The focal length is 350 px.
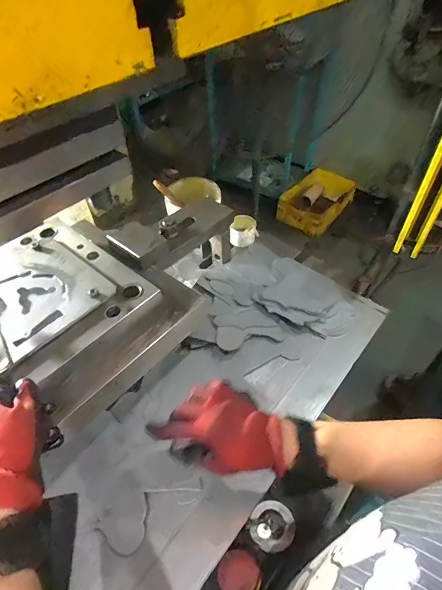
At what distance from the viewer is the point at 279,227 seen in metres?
2.604

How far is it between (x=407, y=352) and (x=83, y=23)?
2366 millimetres

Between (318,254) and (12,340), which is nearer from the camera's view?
(12,340)

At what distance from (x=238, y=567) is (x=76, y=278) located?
0.475m

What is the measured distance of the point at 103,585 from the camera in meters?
0.444

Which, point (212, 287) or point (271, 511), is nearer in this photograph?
point (271, 511)

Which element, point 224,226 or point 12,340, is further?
point 224,226

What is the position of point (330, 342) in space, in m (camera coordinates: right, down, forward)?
(0.209, 0.091, 0.677)

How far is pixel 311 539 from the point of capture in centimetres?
49.8

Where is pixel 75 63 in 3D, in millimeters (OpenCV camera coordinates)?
(-81, -128, 196)

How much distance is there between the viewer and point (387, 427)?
0.388 m

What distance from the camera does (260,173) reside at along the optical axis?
240.7cm

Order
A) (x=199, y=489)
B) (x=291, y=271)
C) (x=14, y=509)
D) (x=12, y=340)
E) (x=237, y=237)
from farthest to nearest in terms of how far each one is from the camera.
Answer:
(x=237, y=237) → (x=291, y=271) → (x=199, y=489) → (x=12, y=340) → (x=14, y=509)

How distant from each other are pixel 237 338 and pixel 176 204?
38.3 cm

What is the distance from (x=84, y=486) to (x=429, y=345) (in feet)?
7.011

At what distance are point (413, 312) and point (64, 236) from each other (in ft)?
6.766

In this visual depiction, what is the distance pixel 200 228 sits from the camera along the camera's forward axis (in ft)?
2.536

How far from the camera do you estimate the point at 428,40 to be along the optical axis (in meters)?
1.753

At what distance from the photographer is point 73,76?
0.198 m

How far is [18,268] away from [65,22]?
441 mm

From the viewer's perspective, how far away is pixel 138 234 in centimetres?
63.2

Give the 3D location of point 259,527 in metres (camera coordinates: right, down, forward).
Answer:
(0.058, 0.350, 0.532)

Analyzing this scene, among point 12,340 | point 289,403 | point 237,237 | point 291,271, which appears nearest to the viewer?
point 12,340
